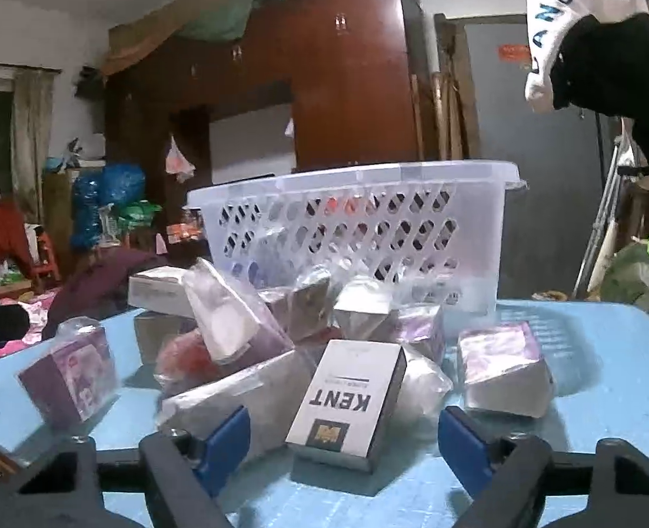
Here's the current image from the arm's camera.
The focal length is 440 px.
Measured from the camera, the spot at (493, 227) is 12.0 in away.
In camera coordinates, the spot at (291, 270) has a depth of 14.1 in.
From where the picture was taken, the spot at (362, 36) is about 97.5 in away.
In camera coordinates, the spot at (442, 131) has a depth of 106.7 in.
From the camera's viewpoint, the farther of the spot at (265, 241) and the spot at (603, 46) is the spot at (603, 46).
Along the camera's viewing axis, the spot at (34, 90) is 126.4 in out.
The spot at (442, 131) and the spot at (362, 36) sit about 31.5 in from each other.
